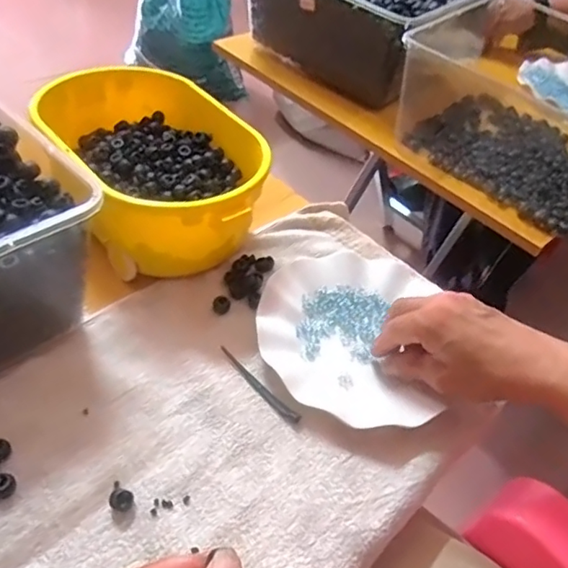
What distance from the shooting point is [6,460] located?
38.5 cm

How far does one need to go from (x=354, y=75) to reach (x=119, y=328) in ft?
1.85

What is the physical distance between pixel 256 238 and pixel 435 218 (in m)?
0.65

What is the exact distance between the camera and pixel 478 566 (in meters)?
0.44

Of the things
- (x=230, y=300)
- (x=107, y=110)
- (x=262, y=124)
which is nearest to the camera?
(x=230, y=300)

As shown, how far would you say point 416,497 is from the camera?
41.6cm

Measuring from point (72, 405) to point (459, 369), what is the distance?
0.29 m

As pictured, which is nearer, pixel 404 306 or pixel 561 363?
pixel 561 363

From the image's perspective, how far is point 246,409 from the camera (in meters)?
0.44

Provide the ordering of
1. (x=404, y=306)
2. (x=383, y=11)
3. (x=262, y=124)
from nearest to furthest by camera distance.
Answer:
(x=404, y=306) → (x=383, y=11) → (x=262, y=124)

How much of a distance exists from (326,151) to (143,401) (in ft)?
4.22

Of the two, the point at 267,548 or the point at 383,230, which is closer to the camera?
the point at 267,548

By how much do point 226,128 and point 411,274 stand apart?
23.3 cm

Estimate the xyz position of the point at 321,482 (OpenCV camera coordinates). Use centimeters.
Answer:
(2.7, 14.4, 40.9)

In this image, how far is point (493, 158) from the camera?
0.75 meters

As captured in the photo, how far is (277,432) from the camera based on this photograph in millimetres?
433

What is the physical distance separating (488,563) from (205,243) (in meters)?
0.34

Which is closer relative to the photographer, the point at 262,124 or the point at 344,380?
the point at 344,380

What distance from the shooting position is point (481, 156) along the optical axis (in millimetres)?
762

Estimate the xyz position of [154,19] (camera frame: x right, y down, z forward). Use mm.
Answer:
(-365, -745, 1589)

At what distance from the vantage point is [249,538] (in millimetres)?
376

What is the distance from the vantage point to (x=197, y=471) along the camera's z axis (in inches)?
15.86

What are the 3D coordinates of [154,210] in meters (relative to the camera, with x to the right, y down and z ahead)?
(-0.101, -0.057, 0.440)
